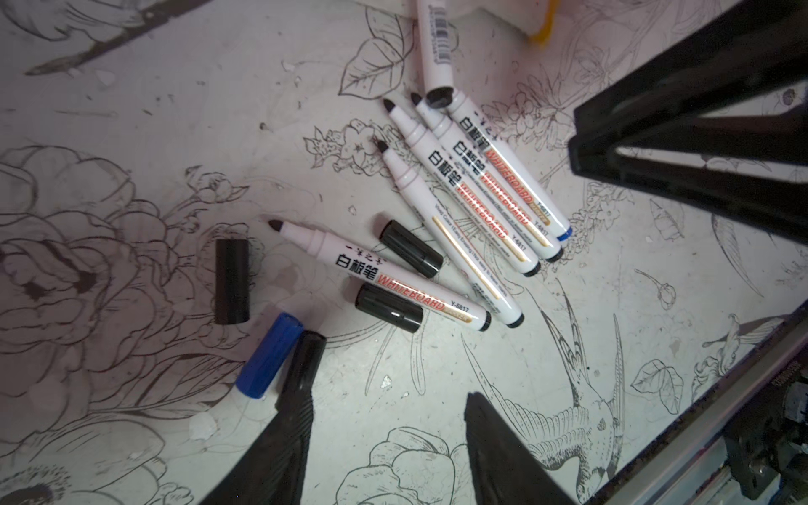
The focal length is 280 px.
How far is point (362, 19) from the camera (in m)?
0.146
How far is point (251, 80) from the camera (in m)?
0.131
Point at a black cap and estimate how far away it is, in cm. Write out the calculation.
Location: (397, 237)
Opposite edges: (383, 228), (438, 270)
Span in pixels = sqrt((438 - 383)^2 + (270 - 228)^2) = 69 px
Physical span ≈ 3.6 cm
Depth = focal length * physical span / span in pixels = 280 * 3.6 / 69 = 14.6 cm
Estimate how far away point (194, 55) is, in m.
0.123
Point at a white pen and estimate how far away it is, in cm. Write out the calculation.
Location: (427, 150)
Opposite edges: (385, 98), (537, 272)
Span in pixels = sqrt((537 - 385)^2 + (272 - 98)^2) = 231 px
Physical span ≈ 12.6 cm
Depth = focal length * physical span / span in pixels = 280 * 12.6 / 231 = 15.3 cm
